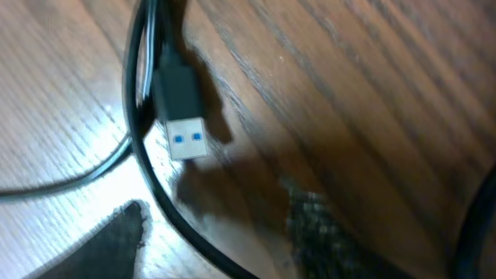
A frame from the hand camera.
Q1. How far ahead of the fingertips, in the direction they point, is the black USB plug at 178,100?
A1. 0.016 meters.

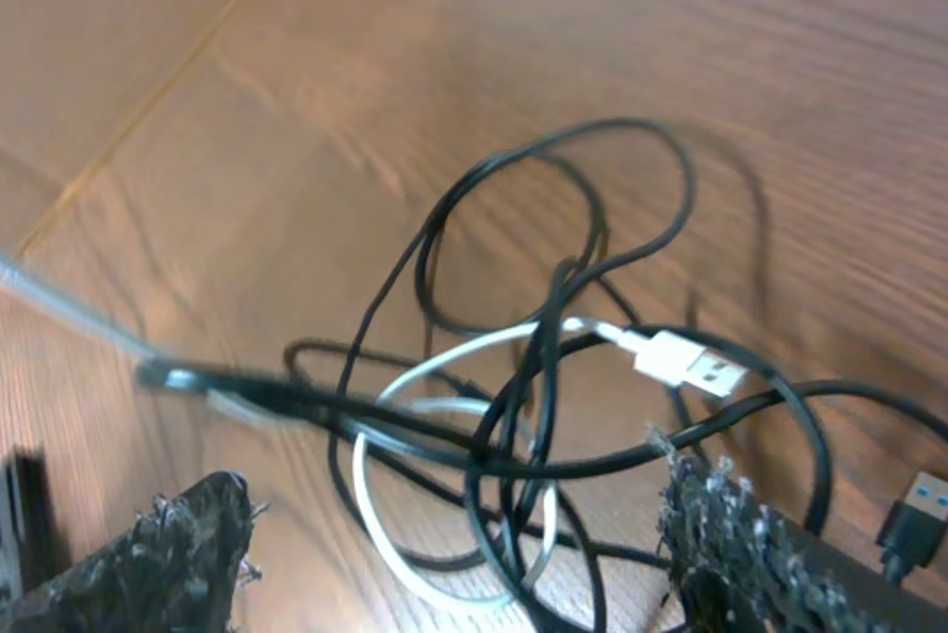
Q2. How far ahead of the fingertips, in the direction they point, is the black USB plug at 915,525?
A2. 0.080 meters.

